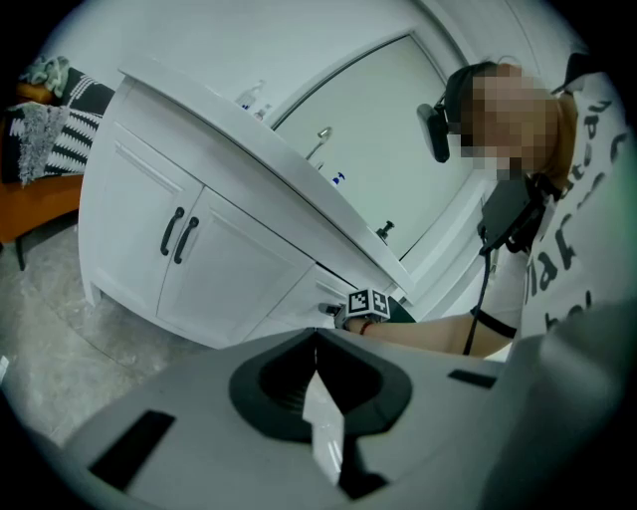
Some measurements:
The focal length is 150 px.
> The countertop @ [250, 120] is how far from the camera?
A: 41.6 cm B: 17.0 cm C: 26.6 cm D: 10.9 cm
B: 17.0 cm
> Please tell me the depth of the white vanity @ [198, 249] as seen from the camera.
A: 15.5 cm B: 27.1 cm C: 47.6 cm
B: 27.1 cm
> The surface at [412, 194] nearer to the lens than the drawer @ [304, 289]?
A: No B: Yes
A: No
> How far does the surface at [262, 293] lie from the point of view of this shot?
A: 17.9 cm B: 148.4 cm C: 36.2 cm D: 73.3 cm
C: 36.2 cm
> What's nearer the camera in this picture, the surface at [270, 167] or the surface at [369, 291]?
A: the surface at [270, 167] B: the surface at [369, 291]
A: the surface at [270, 167]
